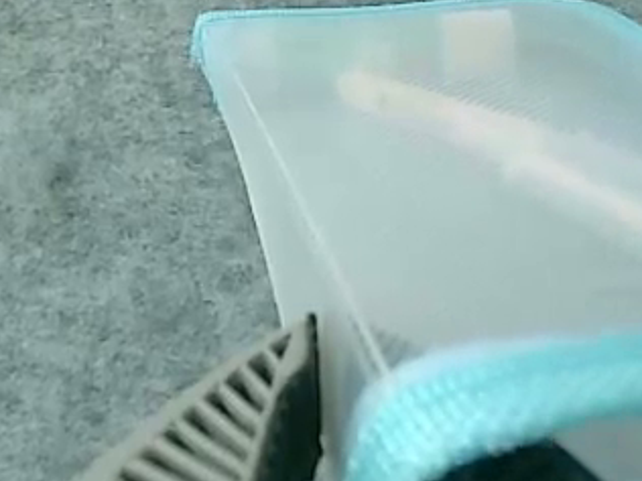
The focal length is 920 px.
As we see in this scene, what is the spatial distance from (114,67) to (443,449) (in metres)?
0.227

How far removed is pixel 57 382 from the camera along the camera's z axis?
0.240 m

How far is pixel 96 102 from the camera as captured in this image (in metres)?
0.286

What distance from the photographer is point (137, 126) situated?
0.920ft

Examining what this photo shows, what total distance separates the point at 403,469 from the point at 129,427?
14.9 centimetres

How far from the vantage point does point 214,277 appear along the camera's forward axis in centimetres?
25.2

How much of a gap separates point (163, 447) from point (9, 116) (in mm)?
208

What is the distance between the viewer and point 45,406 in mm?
237

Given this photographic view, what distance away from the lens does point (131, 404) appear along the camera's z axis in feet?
0.771

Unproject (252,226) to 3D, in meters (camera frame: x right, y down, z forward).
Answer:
(-0.019, -0.004, 0.259)

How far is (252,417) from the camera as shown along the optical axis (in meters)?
0.108

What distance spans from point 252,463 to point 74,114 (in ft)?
0.676

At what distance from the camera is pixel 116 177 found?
0.890 ft

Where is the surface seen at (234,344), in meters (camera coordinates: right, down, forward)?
(-0.022, 0.026, 0.240)
